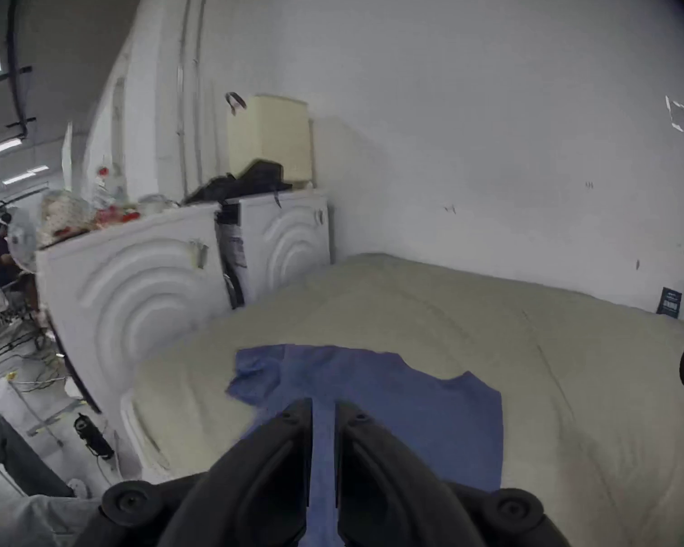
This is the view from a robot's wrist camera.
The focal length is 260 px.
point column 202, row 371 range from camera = 0.454 metres.
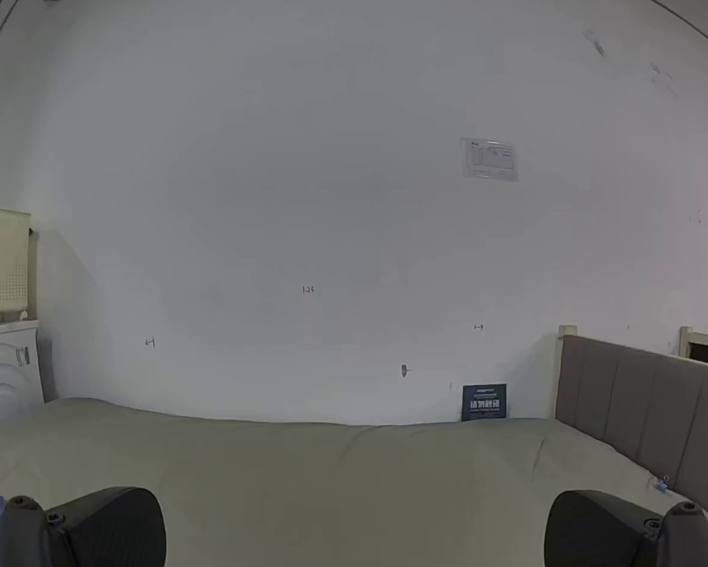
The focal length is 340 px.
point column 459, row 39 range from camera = 1.207 metres.
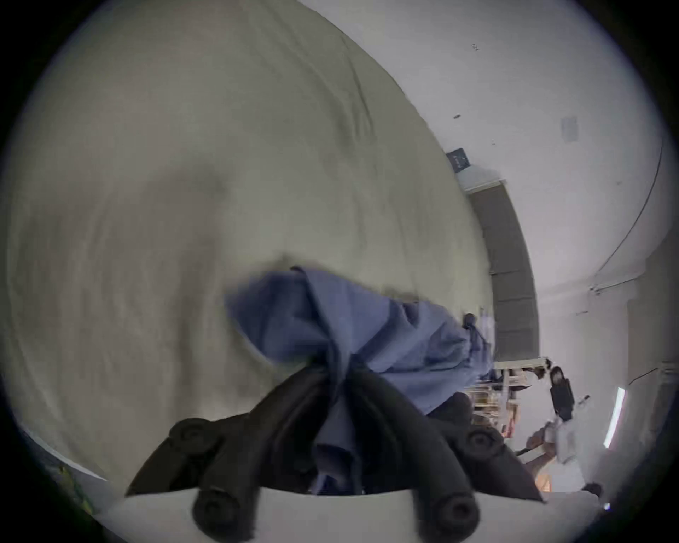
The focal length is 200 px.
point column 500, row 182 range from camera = 1.005 metres.
